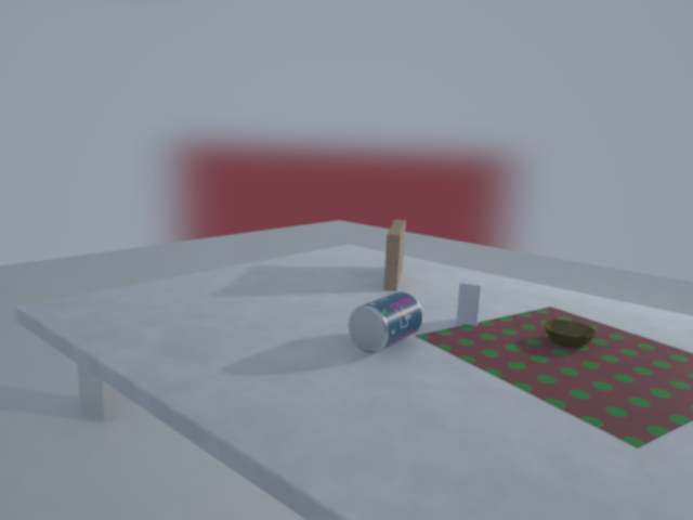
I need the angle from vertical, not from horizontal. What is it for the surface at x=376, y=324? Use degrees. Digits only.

1

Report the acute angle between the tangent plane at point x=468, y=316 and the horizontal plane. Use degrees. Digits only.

90

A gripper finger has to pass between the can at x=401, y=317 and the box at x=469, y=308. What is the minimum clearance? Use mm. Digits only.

112

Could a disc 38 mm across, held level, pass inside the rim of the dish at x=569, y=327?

Yes

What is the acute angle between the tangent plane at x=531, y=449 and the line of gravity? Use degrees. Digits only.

90

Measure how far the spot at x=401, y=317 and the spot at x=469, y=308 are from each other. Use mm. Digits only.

187

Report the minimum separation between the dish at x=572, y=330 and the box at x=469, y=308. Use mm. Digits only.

109

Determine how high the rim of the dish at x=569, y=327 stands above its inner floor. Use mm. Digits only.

23

